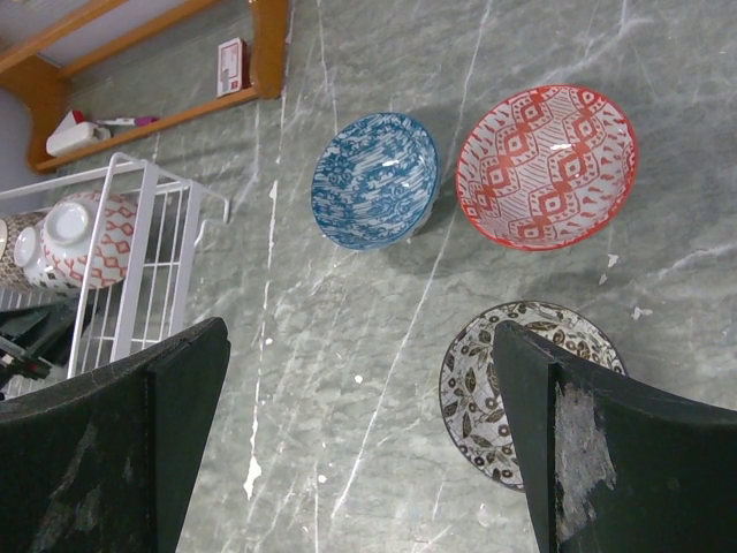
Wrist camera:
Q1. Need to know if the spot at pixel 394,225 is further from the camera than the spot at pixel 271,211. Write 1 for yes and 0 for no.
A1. 0

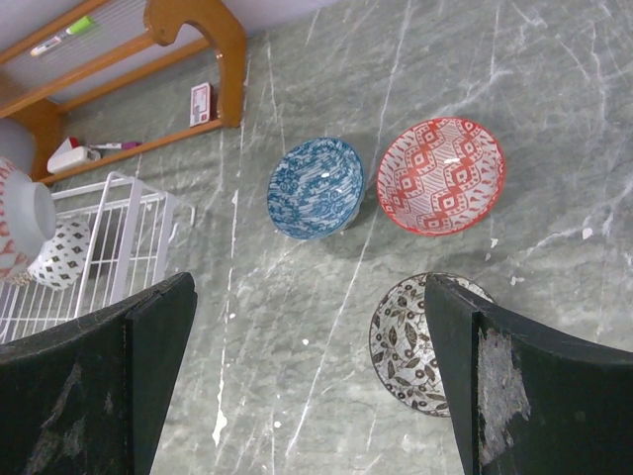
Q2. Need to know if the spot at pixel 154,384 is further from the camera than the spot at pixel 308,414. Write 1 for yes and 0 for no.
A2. 0

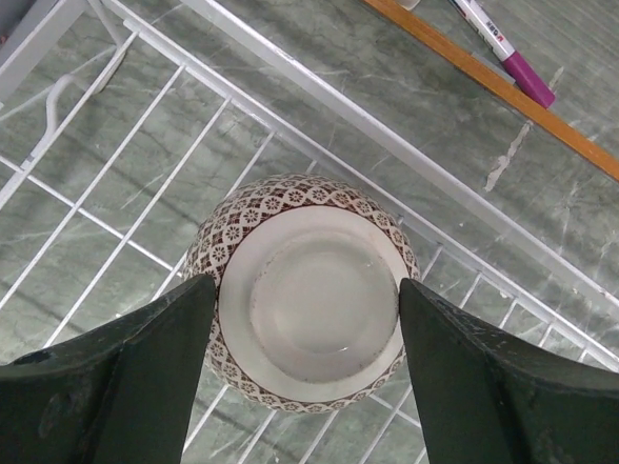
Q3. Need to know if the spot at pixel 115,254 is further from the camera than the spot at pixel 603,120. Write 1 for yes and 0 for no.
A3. 0

